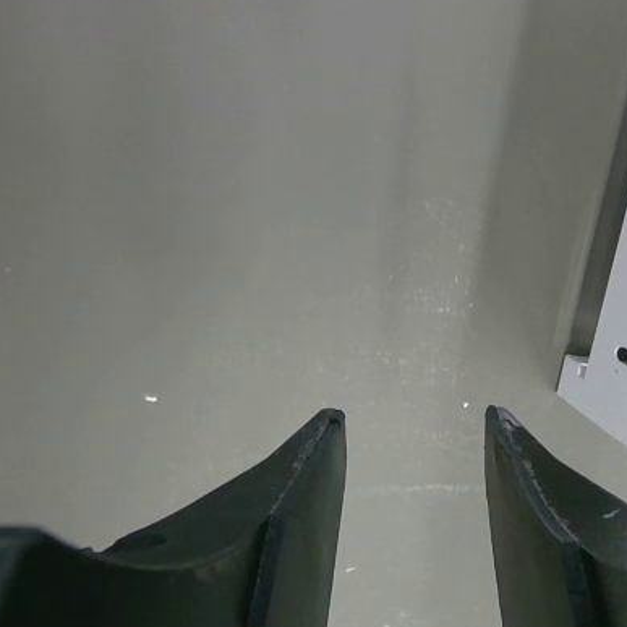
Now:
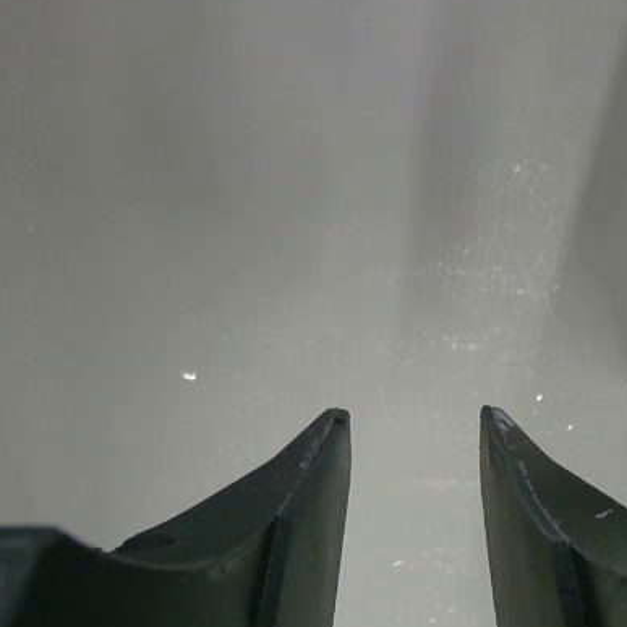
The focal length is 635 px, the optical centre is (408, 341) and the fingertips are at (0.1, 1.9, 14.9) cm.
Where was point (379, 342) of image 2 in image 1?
[320, 360]
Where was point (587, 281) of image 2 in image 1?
[497, 298]
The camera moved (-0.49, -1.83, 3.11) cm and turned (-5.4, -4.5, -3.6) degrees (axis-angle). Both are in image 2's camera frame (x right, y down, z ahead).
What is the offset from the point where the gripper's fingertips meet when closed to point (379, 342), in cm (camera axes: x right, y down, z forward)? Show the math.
Match in image 1: (320, 360)
Lens distortion: small
Without the rotation = (320, 360) rotated by (5.4, 4.5, 3.6) degrees = (371, 296)
Disparity in y = 296 - 342 = -46 px
Pixels from centre = 296 - 341 = -45 px
Depth = (focal length × move down - pixels from centre × move ahead) / disparity = (635 × (-1.83) - (-45) × 3.11) / (-46) = (-1162.05 - (-139.95)) / (-46) = -1022.1 / (-46) = 22.2 cm
Right of the camera = (x - centre x) × depth / focal length = (379 - 408) × 22.2 / 635 = -1.0 cm
Down from the camera = (y - centre y) × depth / focal length = (342 - 341) × 22.2 / 635 = 0.0 cm
From the fingertips = (right, down, depth) - fingertips = (-1.0, 0.0, 22.2) - (0.1, 1.9, 14.9) = (-1.1, -1.9, 7.3) cm
If I closed now, would that point be between the fingertips? no
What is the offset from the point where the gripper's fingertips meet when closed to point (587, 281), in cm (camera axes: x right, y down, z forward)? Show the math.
Match in image 1: (497, 298)
Lens distortion: small
Without the rotation = (497, 298) rotated by (5.4, 4.5, 3.6) degrees = (554, 244)
Disparity in y = 244 - 281 = -37 px
Pixels from centre = 244 - 341 = -97 px
Depth = (focal length × move down - pixels from centre × move ahead) / disparity = (635 × (-1.83) - (-97) × 3.11) / (-37) = (-1162.05 - (-301.67)) / (-37) = -860.38 / (-37) = 23.3 cm
Right of the camera = (x - centre x) × depth / focal length = (587 - 408) × 23.3 / 635 = 6.6 cm
Down from the camera = (y - centre y) × depth / focal length = (281 - 341) × 23.3 / 635 = -2.2 cm
From the fingertips = (right, down, depth) - fingertips = (6.6, -2.2, 23.3) - (0.1, 1.9, 14.9) = (6.5, -4.1, 8.4) cm
If I closed now, would that point be between the fingertips? no
